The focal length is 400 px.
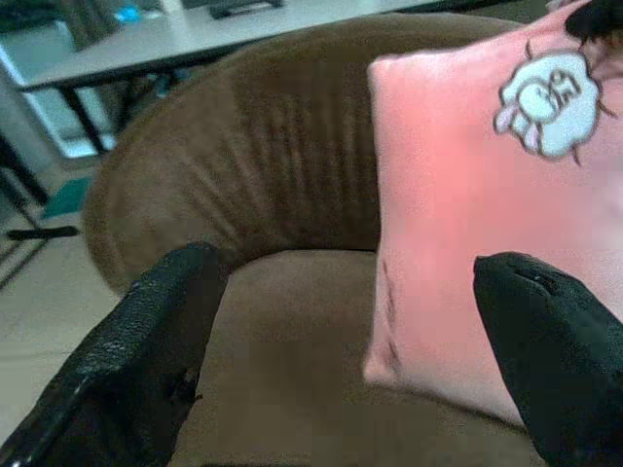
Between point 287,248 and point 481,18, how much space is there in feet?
1.665

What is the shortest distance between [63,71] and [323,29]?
0.625 metres

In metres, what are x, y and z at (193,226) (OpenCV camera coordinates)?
(-0.214, -0.012, 0.694)

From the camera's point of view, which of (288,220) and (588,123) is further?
(288,220)

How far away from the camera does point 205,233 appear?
0.711m

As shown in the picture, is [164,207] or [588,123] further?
[164,207]

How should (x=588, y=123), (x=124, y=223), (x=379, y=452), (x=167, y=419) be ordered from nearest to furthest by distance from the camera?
(x=167, y=419) → (x=588, y=123) → (x=379, y=452) → (x=124, y=223)

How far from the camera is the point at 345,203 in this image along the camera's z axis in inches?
27.31

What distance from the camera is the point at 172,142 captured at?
0.666 m

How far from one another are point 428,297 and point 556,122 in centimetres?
18.3

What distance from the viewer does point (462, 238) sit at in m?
0.355

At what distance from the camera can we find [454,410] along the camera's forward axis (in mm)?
472

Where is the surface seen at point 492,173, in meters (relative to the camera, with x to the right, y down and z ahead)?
(0.151, -0.051, 0.338)

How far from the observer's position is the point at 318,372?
1.753 feet

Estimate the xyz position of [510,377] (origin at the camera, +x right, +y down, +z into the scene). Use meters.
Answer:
(0.042, 0.031, 0.086)

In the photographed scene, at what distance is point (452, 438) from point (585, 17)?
42.7 centimetres

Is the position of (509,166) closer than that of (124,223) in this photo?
Yes

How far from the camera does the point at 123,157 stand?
65.0 centimetres

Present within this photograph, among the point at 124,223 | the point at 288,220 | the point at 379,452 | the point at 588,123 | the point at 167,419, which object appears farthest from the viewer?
the point at 288,220

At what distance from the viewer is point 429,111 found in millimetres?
366

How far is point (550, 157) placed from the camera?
12.43 inches

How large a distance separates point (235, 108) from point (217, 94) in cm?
4.0

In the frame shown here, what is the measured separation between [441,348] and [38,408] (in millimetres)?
366
